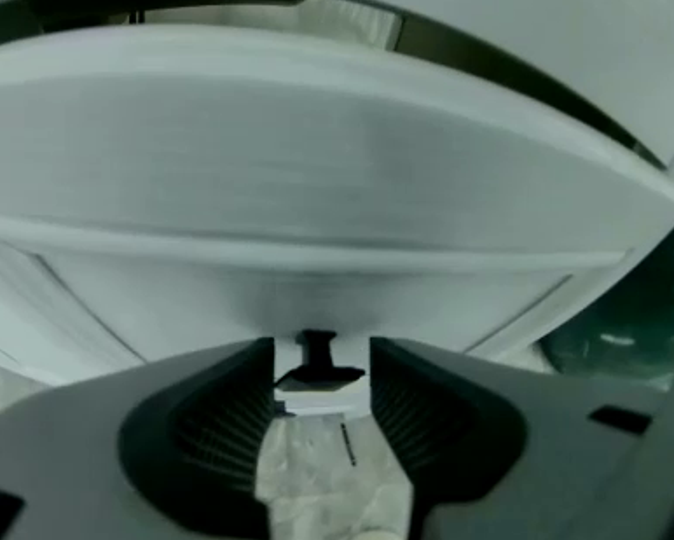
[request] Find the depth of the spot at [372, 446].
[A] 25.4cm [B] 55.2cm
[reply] [B]
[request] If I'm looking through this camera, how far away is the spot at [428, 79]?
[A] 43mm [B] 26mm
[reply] [A]
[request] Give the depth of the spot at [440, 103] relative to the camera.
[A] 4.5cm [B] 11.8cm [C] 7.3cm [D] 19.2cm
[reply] [A]
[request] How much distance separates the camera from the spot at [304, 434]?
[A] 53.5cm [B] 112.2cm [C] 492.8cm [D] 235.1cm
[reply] [A]
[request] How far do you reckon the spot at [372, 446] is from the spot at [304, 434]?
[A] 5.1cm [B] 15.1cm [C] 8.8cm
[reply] [B]
